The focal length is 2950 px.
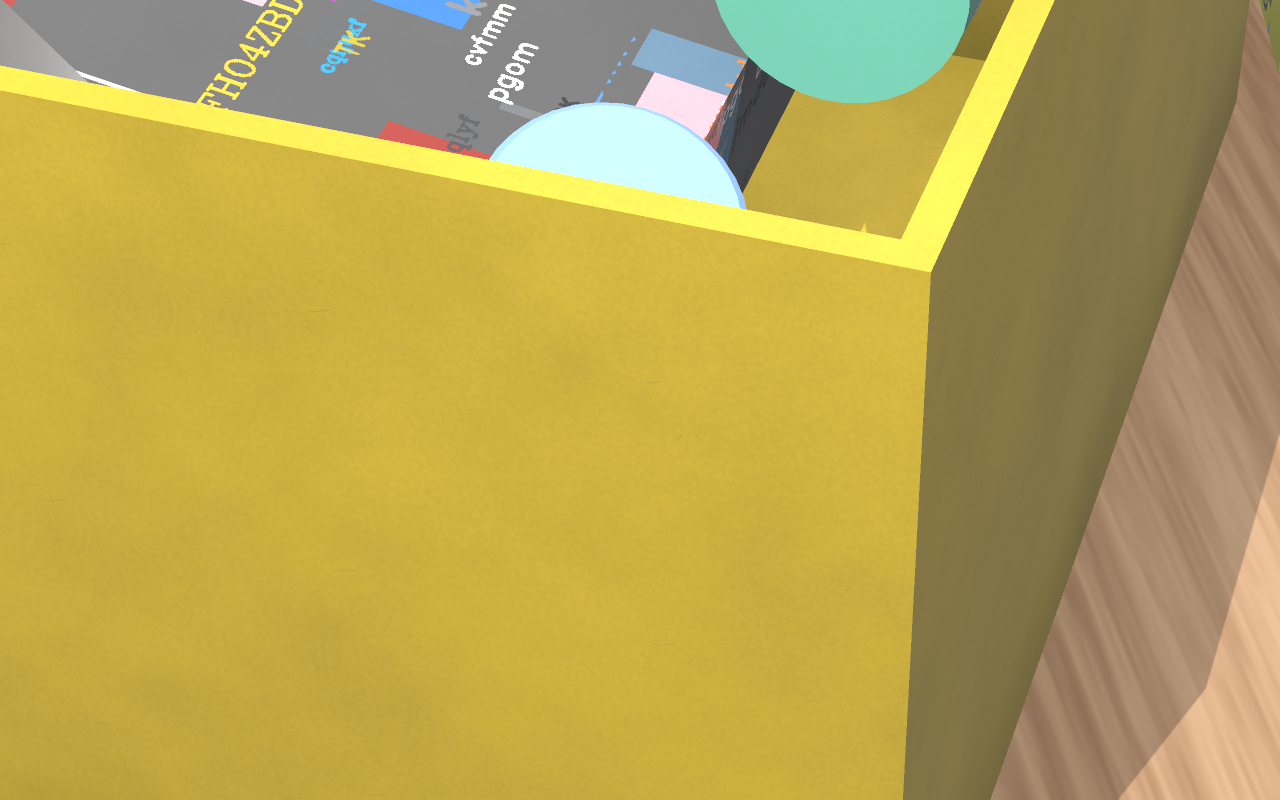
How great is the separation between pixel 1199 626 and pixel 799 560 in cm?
17.4

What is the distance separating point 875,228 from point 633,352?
0.872ft

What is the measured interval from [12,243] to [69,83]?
0.030 metres

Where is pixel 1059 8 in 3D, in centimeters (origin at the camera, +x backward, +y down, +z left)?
(-42.7, -5.7, -6.1)

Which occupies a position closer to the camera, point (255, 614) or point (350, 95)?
point (255, 614)

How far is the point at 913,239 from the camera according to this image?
37.9 cm

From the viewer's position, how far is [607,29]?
567 mm

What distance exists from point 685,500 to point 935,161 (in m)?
0.279

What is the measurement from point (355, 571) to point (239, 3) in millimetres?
154

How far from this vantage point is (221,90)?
21.34 inches

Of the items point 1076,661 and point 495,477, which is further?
point 1076,661

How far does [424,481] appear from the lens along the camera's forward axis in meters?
0.430

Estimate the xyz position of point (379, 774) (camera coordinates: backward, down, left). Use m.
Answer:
(-0.477, 0.061, 0.042)

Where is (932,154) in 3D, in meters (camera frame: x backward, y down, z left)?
(-0.679, -0.057, -0.067)

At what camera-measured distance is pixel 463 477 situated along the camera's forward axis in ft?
1.399

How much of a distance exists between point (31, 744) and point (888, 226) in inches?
9.55

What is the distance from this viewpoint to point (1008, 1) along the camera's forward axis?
2.281 feet

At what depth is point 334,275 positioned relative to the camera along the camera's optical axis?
1.345 ft

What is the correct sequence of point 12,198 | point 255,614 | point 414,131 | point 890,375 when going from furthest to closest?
point 414,131
point 255,614
point 12,198
point 890,375

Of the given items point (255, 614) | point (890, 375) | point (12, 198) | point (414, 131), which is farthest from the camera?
point (414, 131)

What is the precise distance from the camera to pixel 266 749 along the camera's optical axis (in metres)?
0.483

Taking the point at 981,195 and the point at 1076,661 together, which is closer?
the point at 981,195

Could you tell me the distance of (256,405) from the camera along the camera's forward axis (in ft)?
1.417
